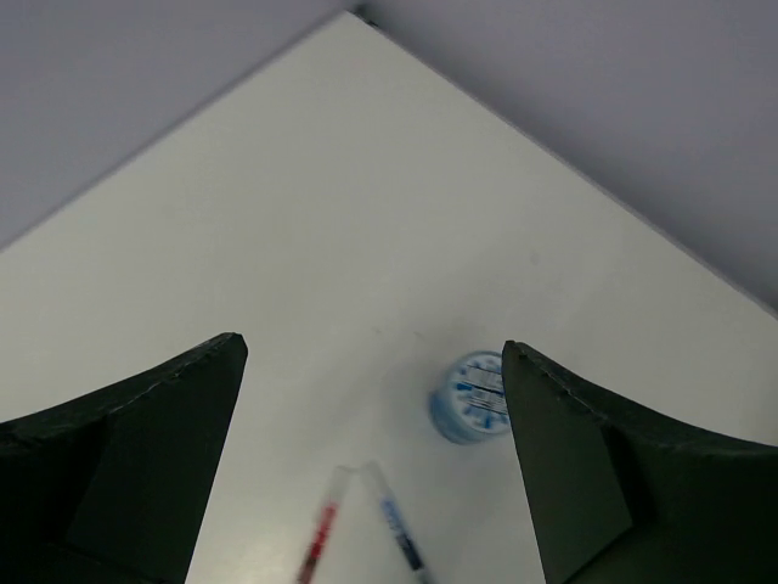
Moving straight along its axis, the tool tip reaches the level of the roll at pixel (x=472, y=396) after 3.3 inches.
For alignment with the roll at pixel (x=472, y=396), the direction of travel is right.
